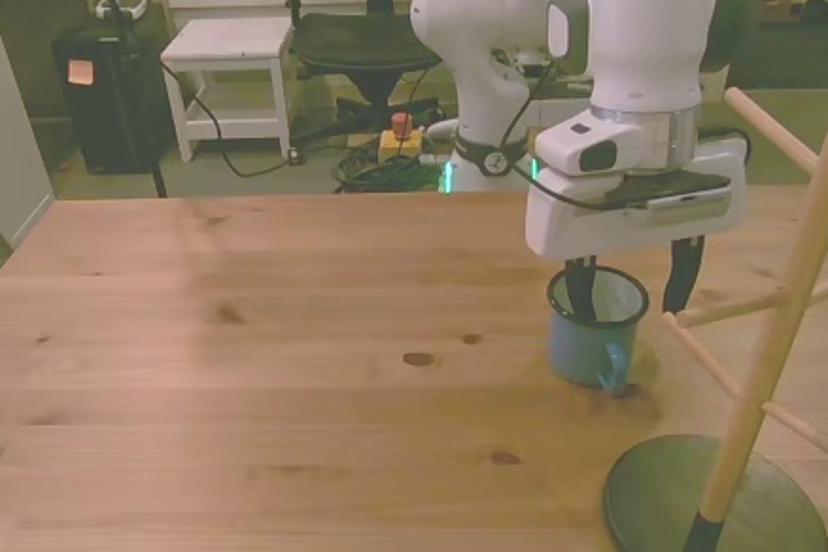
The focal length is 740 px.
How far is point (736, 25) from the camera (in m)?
0.63
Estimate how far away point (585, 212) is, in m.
0.62
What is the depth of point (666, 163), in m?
0.59
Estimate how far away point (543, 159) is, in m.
0.62
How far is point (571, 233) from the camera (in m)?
0.62
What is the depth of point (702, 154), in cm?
62.7
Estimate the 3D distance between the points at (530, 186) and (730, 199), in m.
0.18
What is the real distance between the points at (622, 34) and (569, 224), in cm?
15.5
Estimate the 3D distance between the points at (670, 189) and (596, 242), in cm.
7.8
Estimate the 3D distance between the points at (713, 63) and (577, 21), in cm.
14.1
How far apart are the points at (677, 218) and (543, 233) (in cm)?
12.6
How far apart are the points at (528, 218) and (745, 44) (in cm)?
24.6
